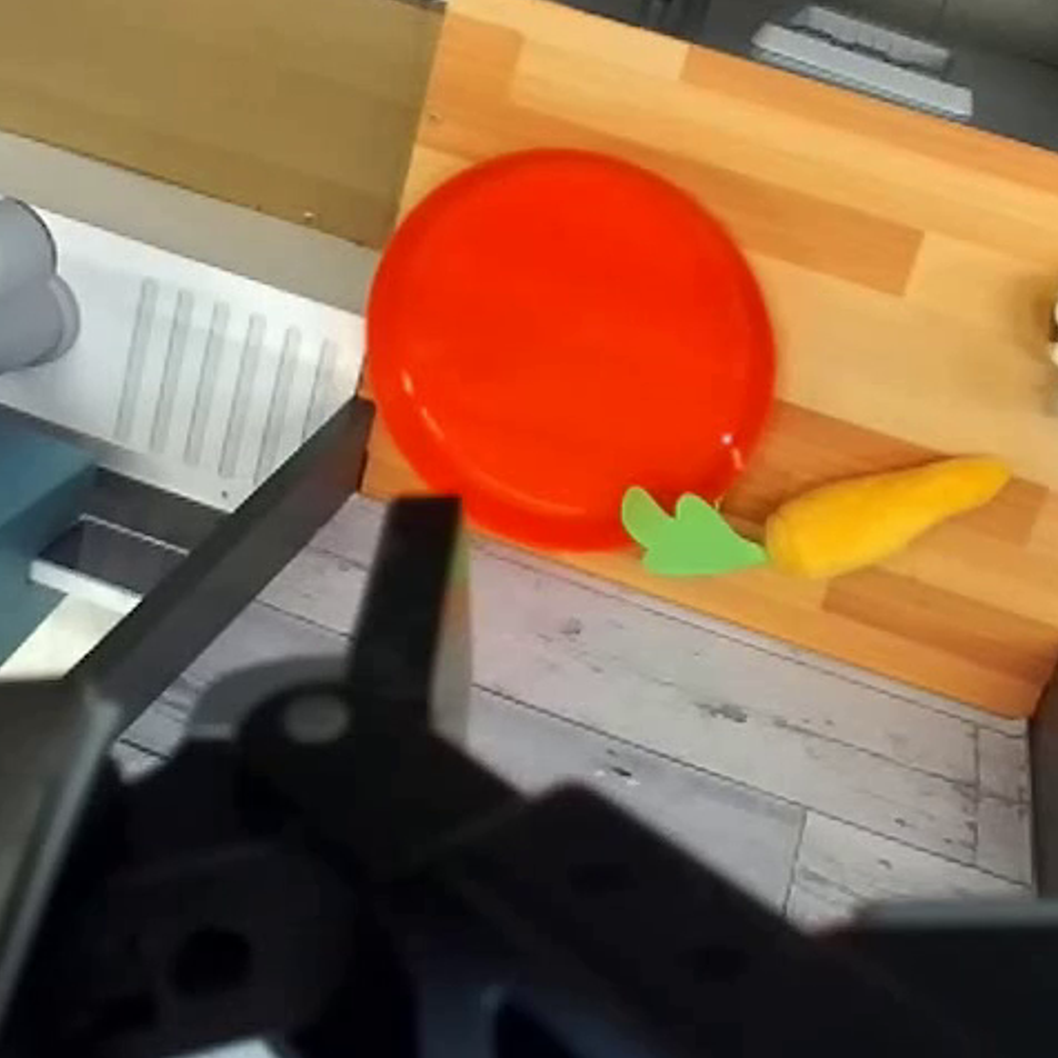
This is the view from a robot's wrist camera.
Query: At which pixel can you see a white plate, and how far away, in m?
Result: can't see any white plate
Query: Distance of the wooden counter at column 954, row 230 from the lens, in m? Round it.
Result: 0.68 metres
